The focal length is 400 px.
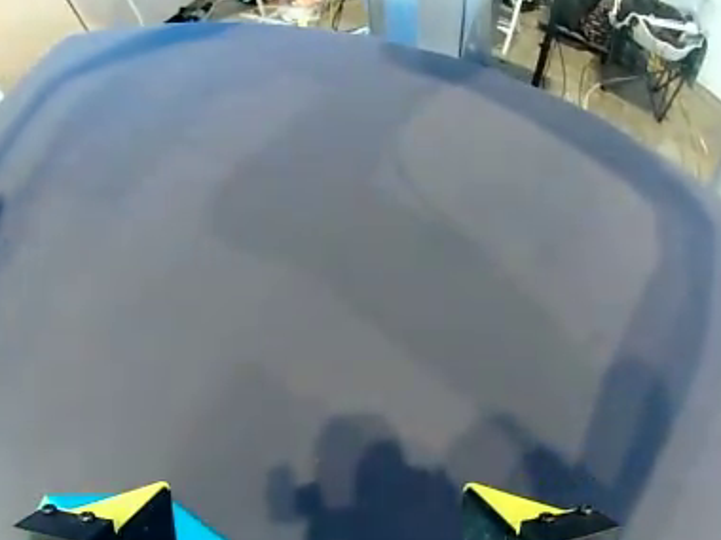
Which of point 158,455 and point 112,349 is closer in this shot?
point 158,455

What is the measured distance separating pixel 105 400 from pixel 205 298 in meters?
0.147

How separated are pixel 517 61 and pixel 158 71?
1.779 m

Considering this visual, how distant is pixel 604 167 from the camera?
0.420 metres

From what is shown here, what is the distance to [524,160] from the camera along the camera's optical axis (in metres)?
0.423

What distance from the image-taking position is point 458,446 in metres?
0.291

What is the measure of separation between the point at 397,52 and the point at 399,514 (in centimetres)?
57.4

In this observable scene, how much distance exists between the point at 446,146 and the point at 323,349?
26.5cm

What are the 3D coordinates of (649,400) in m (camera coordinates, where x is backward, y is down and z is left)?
(-0.295, 0.107, -0.281)

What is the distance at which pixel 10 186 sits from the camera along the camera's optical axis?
49.6 cm

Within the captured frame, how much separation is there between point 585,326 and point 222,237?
365 millimetres

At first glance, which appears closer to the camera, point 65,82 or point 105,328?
point 105,328

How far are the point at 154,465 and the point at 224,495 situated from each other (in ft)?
0.243

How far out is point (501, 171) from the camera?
1.362 ft

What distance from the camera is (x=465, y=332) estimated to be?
1.098ft

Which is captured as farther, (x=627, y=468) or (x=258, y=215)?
(x=258, y=215)

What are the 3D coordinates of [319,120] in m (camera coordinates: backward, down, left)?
(-0.464, -0.184, 0.045)

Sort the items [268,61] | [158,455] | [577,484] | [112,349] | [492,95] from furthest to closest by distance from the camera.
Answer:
[268,61], [492,95], [112,349], [158,455], [577,484]

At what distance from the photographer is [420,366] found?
32.3cm

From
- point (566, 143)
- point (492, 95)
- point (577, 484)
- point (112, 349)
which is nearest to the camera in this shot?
point (577, 484)

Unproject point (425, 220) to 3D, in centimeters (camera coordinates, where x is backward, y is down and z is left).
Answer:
(-38.9, -4.9, -6.4)

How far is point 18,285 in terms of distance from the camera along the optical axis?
39.5cm

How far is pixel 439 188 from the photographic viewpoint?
40.6cm
